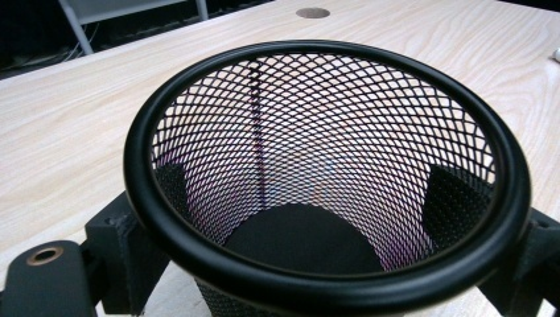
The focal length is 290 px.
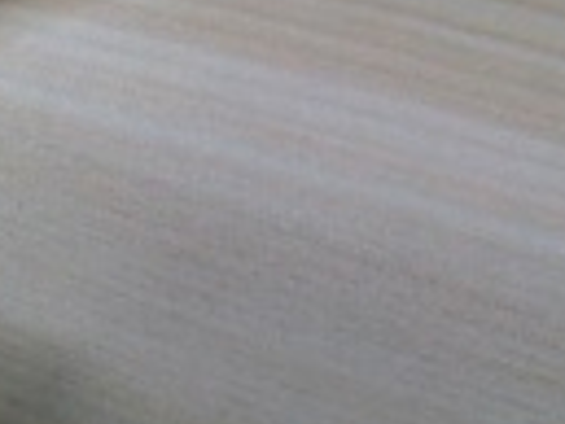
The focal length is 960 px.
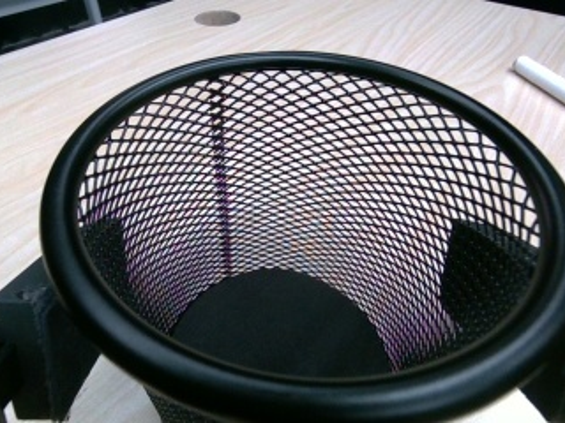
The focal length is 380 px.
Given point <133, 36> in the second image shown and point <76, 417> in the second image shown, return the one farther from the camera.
point <133, 36> in the second image shown

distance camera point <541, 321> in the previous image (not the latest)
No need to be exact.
104 millimeters

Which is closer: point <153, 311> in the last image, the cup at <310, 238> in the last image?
point <153, 311> in the last image

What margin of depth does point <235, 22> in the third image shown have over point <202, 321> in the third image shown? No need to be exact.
265 millimeters

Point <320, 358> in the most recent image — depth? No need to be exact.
132 millimeters

